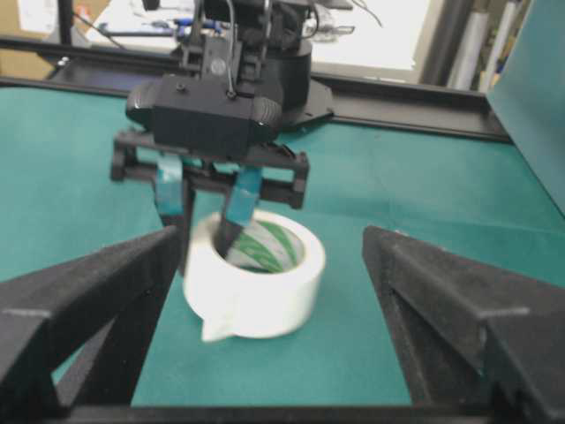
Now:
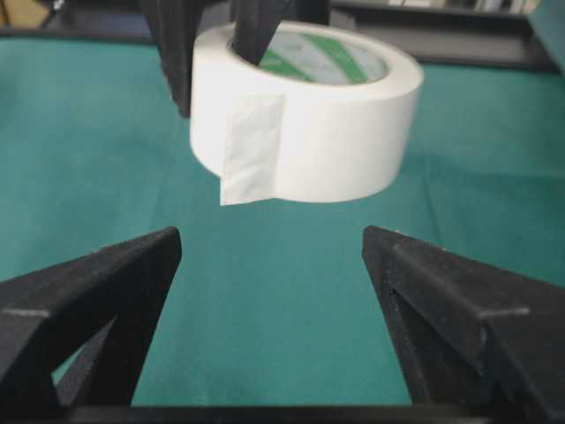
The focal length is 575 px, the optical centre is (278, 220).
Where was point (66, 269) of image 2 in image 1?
on the gripper
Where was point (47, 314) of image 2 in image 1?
on the gripper
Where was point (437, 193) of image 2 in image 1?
hidden
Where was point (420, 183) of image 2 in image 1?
[385, 226]
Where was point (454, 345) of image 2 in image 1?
on the gripper
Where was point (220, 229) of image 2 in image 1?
hidden
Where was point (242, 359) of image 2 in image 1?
[216, 364]
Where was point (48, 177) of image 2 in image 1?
[45, 204]
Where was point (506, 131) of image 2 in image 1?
[463, 188]
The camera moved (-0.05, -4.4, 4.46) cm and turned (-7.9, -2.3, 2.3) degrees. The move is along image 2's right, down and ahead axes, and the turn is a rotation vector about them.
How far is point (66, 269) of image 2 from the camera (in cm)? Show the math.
In image 1: it moves with the camera, so can't triangulate
Depth by eye ≈ 11.1 cm
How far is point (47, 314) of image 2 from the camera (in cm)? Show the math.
In image 1: it moves with the camera, so can't triangulate
Depth by eye ≈ 8.8 cm
